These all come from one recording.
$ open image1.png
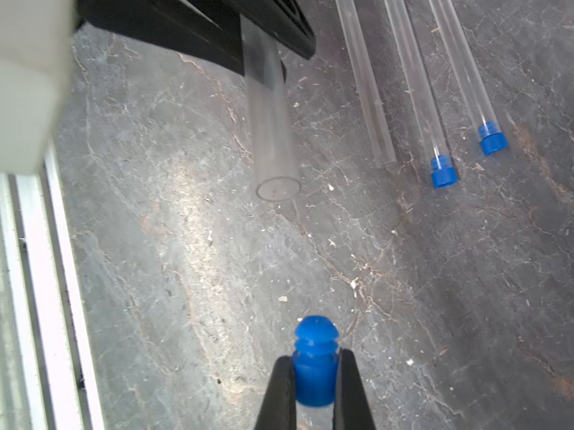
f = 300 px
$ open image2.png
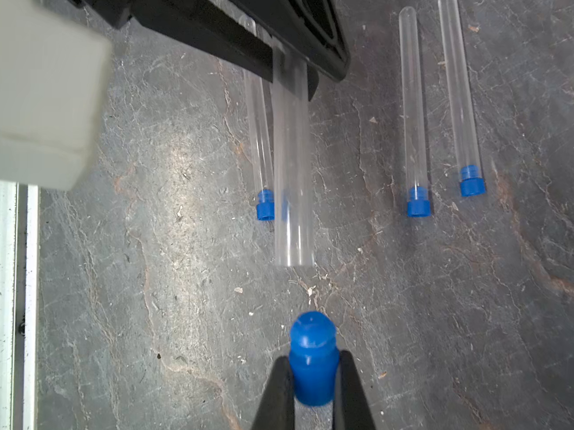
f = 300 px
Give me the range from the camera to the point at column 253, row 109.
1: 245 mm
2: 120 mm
1
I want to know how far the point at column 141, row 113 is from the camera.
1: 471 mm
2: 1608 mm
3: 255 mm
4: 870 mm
3
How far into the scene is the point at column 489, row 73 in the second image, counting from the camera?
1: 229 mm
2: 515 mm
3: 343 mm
1
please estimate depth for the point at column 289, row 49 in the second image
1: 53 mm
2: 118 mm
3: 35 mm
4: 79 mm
2
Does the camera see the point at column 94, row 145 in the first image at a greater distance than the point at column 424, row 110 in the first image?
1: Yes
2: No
1
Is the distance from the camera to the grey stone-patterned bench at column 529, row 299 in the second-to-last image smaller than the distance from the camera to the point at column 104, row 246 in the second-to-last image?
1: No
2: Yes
2
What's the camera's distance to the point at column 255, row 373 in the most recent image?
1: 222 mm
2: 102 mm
1
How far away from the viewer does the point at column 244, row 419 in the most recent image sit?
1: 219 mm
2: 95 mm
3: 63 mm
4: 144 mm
1
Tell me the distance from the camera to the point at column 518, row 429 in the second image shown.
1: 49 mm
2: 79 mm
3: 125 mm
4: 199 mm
4
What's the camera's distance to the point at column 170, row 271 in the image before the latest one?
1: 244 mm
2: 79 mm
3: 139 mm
1
